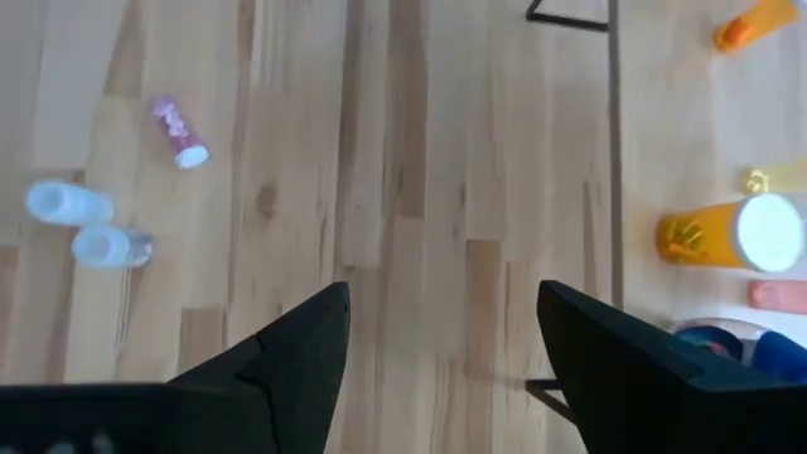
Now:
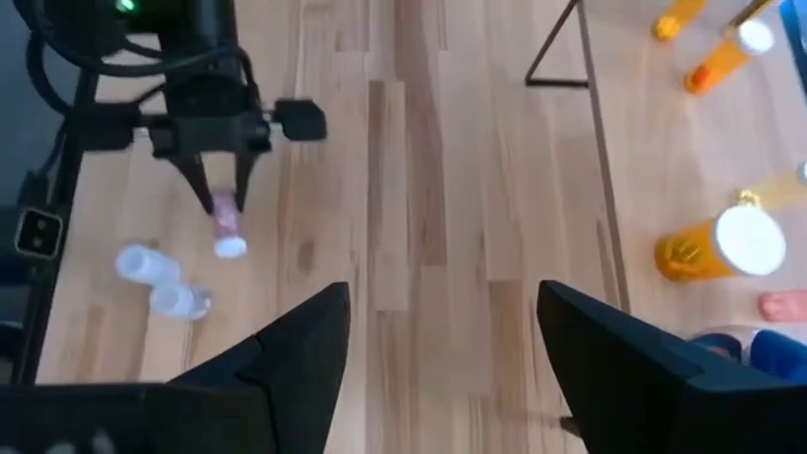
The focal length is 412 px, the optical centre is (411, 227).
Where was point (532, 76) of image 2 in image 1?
[535, 9]
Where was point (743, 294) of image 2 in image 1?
[734, 279]
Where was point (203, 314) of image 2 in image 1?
[144, 261]
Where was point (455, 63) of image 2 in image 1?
out of view
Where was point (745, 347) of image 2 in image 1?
[748, 349]
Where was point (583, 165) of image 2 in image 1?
[578, 119]
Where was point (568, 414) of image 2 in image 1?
[533, 376]
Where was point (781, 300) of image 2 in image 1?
[771, 289]
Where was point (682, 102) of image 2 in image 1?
[708, 61]
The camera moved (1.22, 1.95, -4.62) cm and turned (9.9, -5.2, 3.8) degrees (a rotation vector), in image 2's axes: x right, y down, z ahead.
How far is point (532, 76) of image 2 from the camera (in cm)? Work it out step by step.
In image 1: (535, 9)
Lens distortion: small
Without the rotation = (535, 9) rotated by (-9.9, 5.2, -3.8) degrees = (554, 80)
Shift in x = 554 - 532 = 22 px
Pixels from centre = 554 - 411 = 143 px
Depth = (focal length × move right - pixels from centre × move ahead) / shift = (412 × 1.22 - 143 × (-4.62)) / 22 = (502.64 - (-660.66)) / 22 = 1163.3 / 22 = 52.9 cm
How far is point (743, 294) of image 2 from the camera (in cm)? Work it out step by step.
In image 1: (734, 279)
Lens distortion: small
Without the rotation = (734, 279) rotated by (-9.9, 5.2, -3.8) degrees = (818, 335)
Shift in x = 818 - 743 = 75 px
Pixels from centre = 818 - 411 = 407 px
Depth = (focal length × move right - pixels from centre × move ahead) / shift = (412 × 1.22 - 407 × (-4.62)) / 75 = (502.64 - (-1880.34)) / 75 = 2382.98 / 75 = 31.8 cm
